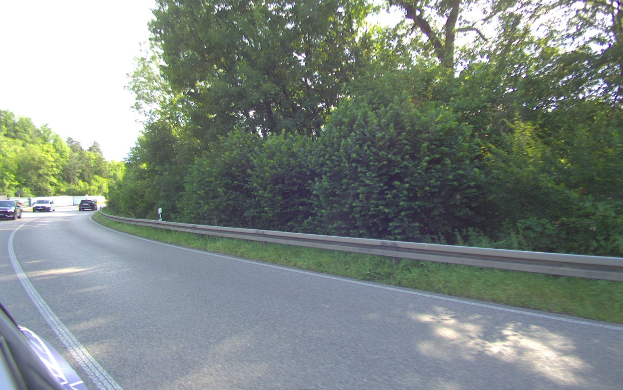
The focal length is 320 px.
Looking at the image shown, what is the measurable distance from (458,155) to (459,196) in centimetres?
105

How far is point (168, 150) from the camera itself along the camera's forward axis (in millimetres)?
20164

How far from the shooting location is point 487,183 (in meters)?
8.01

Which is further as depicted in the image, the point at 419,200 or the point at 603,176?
the point at 419,200

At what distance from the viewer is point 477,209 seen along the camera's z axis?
8645 millimetres

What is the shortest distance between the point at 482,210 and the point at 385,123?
3.35m

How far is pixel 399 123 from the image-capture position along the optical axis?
29.2 ft

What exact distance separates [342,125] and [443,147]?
9.31ft

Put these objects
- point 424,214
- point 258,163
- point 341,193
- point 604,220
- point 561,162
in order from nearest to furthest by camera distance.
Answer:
point 604,220 < point 561,162 < point 424,214 < point 341,193 < point 258,163

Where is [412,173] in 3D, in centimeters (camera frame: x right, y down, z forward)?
(262, -50, 800)

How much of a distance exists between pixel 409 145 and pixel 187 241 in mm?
8204

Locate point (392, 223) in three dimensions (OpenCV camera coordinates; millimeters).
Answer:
(2014, 673, 7619)

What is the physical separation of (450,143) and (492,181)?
4.58ft

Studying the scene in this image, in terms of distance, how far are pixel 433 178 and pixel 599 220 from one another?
10.2ft

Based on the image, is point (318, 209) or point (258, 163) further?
point (258, 163)

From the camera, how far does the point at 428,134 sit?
7959 millimetres

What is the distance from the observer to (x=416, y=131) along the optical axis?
327 inches

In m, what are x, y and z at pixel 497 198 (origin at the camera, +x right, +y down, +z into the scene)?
(4.67, 0.11, 7.91)

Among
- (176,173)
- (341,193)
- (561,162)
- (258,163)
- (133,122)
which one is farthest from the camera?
(133,122)

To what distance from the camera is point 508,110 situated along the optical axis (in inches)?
463

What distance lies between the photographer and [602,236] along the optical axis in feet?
20.3

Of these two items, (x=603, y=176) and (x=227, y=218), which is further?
(x=227, y=218)

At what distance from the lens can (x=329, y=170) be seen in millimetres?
9132
